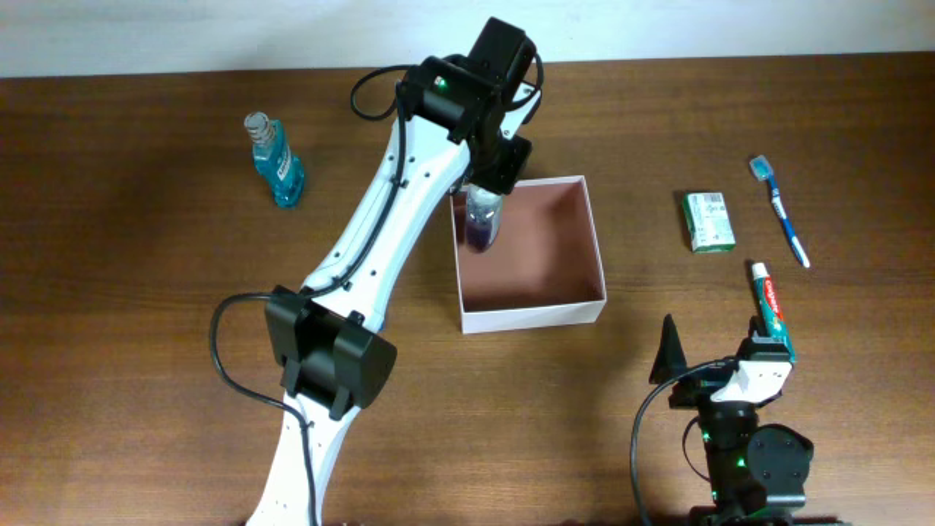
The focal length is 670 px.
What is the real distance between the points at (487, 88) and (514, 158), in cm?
18.1
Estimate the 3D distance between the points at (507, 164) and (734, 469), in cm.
38.1
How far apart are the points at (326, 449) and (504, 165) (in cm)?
34.5
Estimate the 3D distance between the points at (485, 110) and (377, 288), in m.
0.175
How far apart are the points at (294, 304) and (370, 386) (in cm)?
10.0
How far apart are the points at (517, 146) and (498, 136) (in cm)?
5.5
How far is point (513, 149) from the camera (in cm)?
72.8
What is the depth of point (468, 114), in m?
0.547
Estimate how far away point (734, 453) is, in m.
0.635
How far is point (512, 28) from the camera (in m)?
0.614
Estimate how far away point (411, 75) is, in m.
0.573
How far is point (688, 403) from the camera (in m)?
0.737
